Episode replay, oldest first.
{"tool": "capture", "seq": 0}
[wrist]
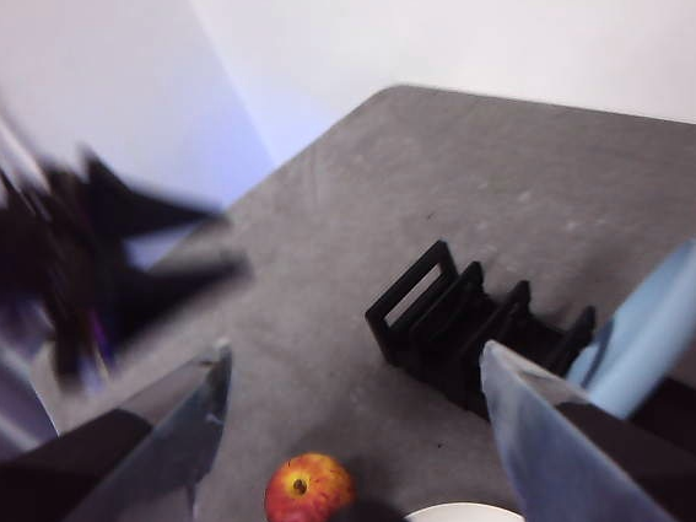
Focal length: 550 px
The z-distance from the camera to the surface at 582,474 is 3.5 in.
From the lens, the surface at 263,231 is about 32.5 in away.
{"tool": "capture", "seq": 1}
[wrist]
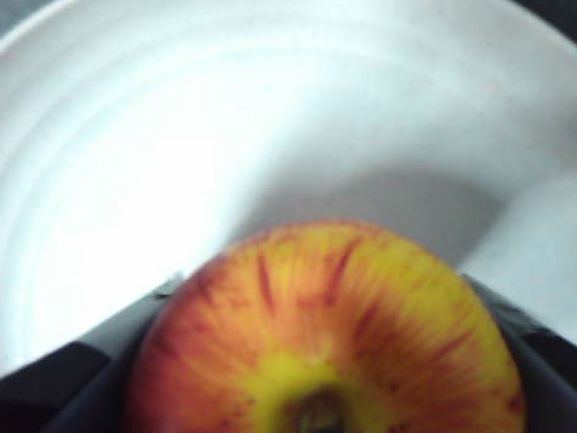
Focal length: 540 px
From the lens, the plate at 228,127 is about 5.7 in away.
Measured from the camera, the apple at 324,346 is 3.3 in away.
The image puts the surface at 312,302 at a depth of 3.3 in.
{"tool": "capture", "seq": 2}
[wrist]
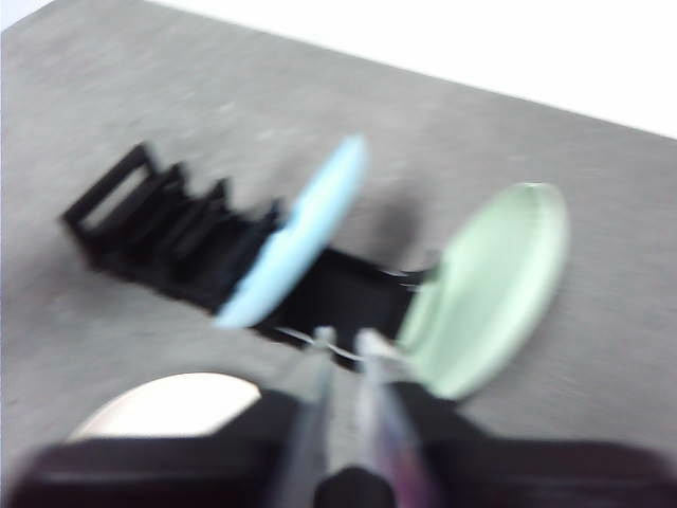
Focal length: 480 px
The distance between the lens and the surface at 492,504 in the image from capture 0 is 17.6 in.
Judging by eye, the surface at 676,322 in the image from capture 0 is 12.1 in from the camera.
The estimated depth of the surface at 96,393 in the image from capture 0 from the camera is 27.3 in.
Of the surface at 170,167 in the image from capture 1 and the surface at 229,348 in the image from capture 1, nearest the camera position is the surface at 229,348 in the image from capture 1.
